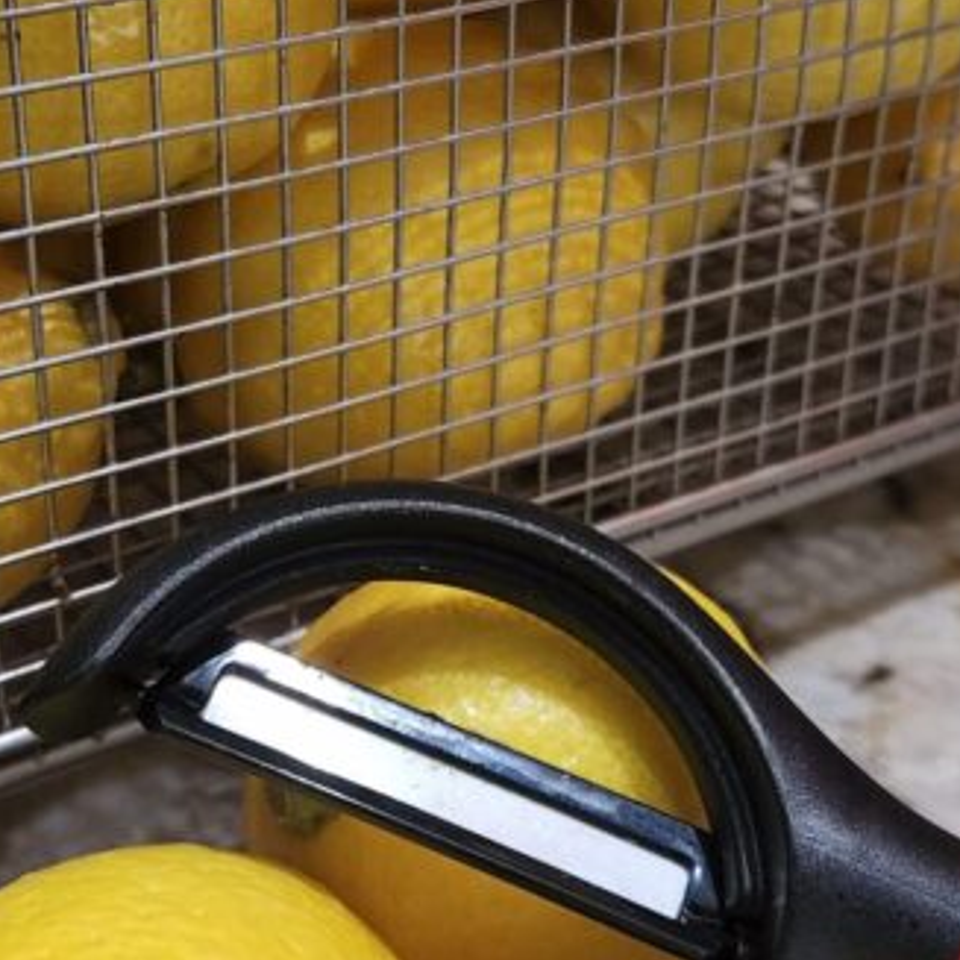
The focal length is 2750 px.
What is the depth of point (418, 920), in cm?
28.6
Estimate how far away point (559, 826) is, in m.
0.26
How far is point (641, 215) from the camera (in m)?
0.35
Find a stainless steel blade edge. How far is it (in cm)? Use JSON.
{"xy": [450, 794], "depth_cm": 26.4}
